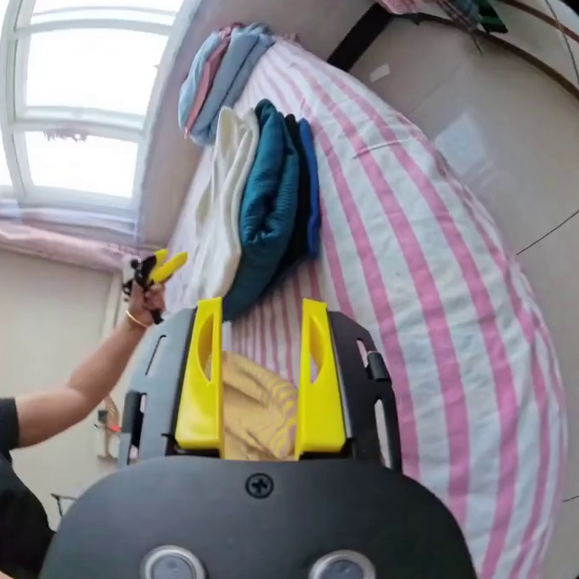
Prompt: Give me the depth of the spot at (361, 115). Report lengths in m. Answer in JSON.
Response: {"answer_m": 0.305}

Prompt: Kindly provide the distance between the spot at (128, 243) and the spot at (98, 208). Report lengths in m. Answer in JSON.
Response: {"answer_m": 0.594}

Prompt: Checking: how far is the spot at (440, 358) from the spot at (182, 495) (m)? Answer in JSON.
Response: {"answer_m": 0.215}

